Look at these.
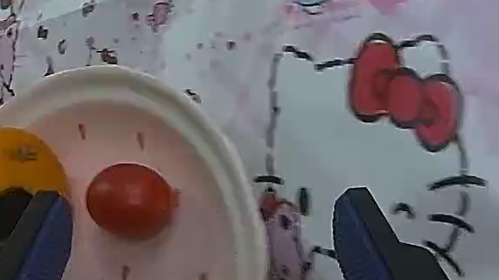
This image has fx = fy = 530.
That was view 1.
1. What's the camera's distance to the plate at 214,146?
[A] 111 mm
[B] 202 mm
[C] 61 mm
[B] 202 mm
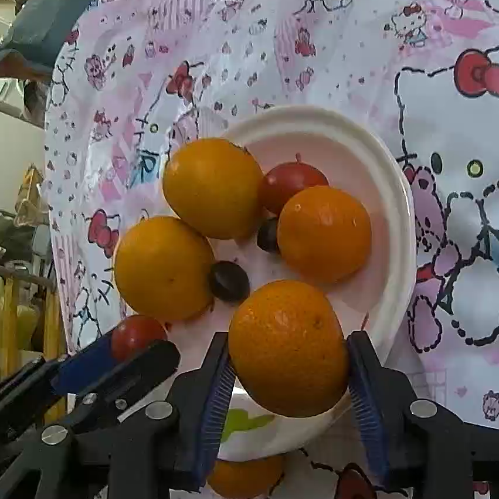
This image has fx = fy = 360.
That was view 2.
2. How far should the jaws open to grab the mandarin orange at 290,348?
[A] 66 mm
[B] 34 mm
[B] 34 mm
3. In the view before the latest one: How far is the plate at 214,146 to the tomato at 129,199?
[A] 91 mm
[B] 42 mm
[B] 42 mm
